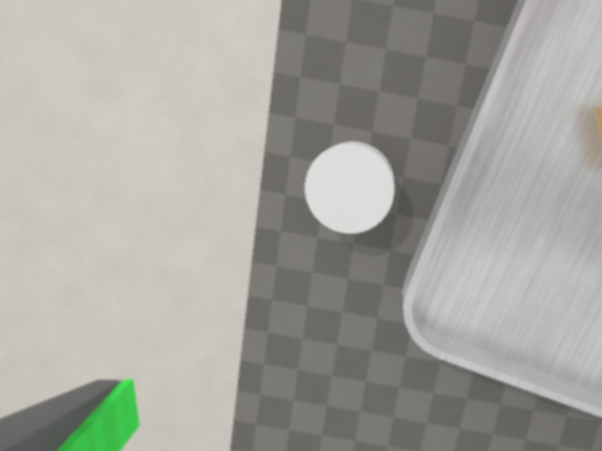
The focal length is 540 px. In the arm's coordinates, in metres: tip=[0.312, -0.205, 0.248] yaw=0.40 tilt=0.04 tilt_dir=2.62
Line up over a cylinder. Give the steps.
Cylinder: at (350, 187)
Going straight down, the gripper lands at: (392, 219)
Error right in the picture ≈ -0.022 m
Error up in the picture ≈ 0.022 m
Picture right, in the arm's axes = (cos(yaw), sin(yaw)) = (cos(0.40), sin(0.40)) = (0.921, 0.389)
Picture up, in the arm's axes = (-sin(yaw), cos(yaw)) = (-0.389, 0.921)
Move = error right × picture right + error up × picture up = -0.022 × (0.921, 0.389) + 0.022 × (-0.389, 0.921) = (-0.029, 0.012) m
Target = tip + move = (0.312, -0.205) + (-0.029, 0.012) = (0.283, -0.193) m
Length of the move = √((-0.029)² + 0.012²) = 0.031 m
Lined up before moving (within 0.02 m)? 0.031 ≥ 0.02, so no
